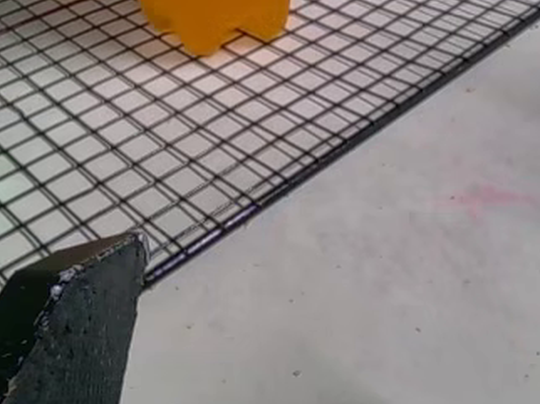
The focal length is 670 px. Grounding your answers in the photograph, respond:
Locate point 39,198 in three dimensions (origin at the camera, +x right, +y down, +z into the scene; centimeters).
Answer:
(-6.8, -0.1, 19.9)

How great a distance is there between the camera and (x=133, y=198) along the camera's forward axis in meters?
0.195

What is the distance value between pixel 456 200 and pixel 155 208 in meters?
0.085

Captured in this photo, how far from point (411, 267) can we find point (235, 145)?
7.1cm

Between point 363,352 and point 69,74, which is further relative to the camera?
point 69,74

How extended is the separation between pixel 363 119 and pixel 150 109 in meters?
0.072

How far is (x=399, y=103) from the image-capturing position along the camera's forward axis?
0.708ft

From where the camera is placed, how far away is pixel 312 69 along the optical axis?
0.772 feet

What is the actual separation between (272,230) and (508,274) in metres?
0.063

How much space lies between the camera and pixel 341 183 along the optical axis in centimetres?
19.1

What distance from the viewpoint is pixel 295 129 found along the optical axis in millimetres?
211

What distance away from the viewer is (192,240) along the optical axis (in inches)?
7.10

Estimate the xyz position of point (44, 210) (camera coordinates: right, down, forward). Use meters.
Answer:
(-0.065, 0.003, 0.195)

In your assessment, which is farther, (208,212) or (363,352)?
(208,212)

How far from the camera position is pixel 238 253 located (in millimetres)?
175

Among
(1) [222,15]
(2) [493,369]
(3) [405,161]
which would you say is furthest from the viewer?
(1) [222,15]

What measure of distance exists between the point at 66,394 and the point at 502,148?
158 mm

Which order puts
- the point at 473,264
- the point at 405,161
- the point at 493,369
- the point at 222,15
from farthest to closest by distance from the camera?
the point at 222,15
the point at 405,161
the point at 473,264
the point at 493,369

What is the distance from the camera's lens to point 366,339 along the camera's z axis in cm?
15.2

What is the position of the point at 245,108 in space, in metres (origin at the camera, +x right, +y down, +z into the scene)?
(-0.008, -0.031, 0.222)

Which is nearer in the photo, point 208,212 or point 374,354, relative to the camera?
point 374,354

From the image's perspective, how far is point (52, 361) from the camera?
7.0cm
